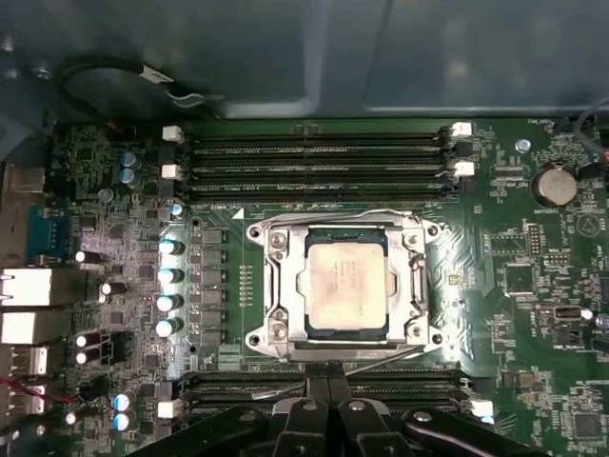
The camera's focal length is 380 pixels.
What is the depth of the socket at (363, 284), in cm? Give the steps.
Real size ≈ 8.3 cm
Opposite edges: (265, 287), (428, 283)
Size in the image = √((428 - 265)² + (287 - 283)²) = 163 px
Distance = focal length · real size / size in the image = 380 · 8.3 / 163 = 19.3 cm
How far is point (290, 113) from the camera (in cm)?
20.7
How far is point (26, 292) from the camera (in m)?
0.169
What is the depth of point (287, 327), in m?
0.190
